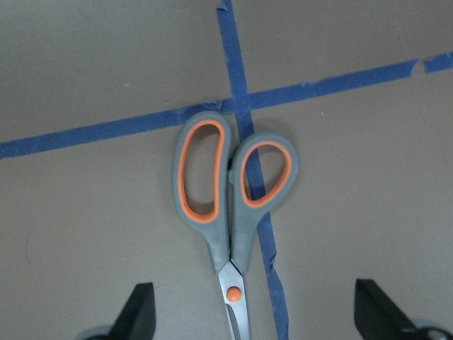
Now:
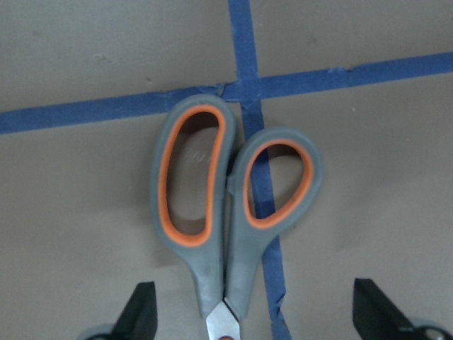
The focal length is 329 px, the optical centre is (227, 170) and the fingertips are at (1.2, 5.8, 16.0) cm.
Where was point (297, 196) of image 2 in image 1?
[281, 182]
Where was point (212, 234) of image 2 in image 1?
[219, 214]
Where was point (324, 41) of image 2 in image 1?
[297, 62]
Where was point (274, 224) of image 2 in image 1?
[264, 204]
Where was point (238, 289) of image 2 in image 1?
[241, 252]
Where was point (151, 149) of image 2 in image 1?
[171, 154]
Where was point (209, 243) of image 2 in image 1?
[217, 220]
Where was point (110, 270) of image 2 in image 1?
[146, 243]
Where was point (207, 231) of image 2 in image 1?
[215, 212]
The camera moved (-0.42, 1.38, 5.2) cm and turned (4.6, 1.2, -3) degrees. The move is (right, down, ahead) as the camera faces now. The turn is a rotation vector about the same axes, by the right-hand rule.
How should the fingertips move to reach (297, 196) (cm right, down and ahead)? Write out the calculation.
Same point in image 1: (281, 182)
Lens distortion: small
Corrected for the turn = (281, 182) rotated by (-4.6, -1.2, 3) degrees = (273, 211)
Disparity in x = 273 − 297 = -24 px
Pixels from centre = 273 − 227 = 46 px
Depth = (focal length × move right − pixels from centre × move ahead) ÷ disparity = (329 × (-0.42) − 46 × 5.2) ÷ (-24) = (-138.18 − 239.2) ÷ (-24) = -377.38 ÷ (-24) = 15.7 cm
Right of the camera = (x − centre x) × depth ÷ focal length = (297 − 227) × 15.7 ÷ 329 = 3.3 cm
Down from the camera = (y − centre y) × depth ÷ focal length = (196 − 170) × 15.7 ÷ 329 = 1.2 cm
From the fingertips = (right, down, depth) − fingertips = (3.3, 1.2, 15.7) − (1.2, 5.8, 16.0) = (2.1, -4.6, -0.3) cm
Is that point where the fingertips would close? no
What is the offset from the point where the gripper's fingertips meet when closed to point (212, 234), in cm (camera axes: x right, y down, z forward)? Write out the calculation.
Same point in image 1: (219, 214)
Lens distortion: small
Corrected for the turn = (219, 214) rotated by (-4.6, -1.2, 3) degrees = (209, 241)
Disparity in y = 241 − 234 = 7 px, too small to triangulate
Depth ≈ 15.3 cm
Right of the camera = (x − centre x) × depth ÷ focal length = (212 − 227) × 15.3 ÷ 329 = -0.7 cm
Down from the camera = (y − centre y) × depth ÷ focal length = (234 − 170) × 15.3 ÷ 329 = 3.0 cm
From the fingertips = (right, down, depth) − fingertips = (-0.7, 3.0, 15.3) − (1.2, 5.8, 16.0) = (-1.9, -2.8, -0.7) cm
Is that point where the fingertips would close? no
